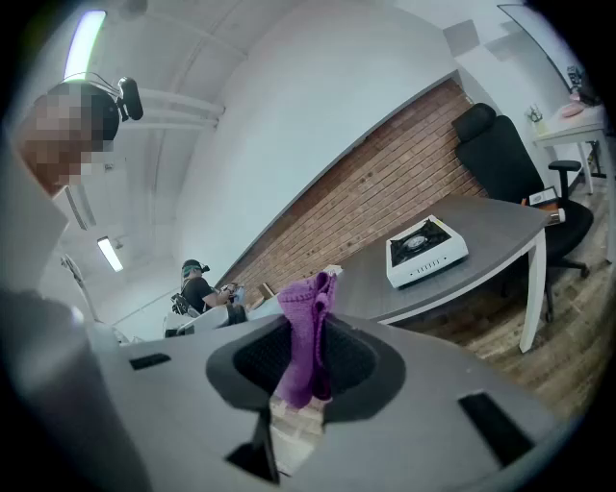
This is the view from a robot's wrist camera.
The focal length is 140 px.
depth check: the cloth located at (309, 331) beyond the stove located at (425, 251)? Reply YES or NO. NO
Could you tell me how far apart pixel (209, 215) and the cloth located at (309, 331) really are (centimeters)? Roughly 222.3 cm.
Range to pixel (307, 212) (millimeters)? Close to 1306 mm.
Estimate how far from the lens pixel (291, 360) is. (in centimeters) It's 9.5 cm away.
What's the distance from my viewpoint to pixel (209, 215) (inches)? About 70.7 in from the camera.
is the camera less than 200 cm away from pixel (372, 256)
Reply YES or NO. YES
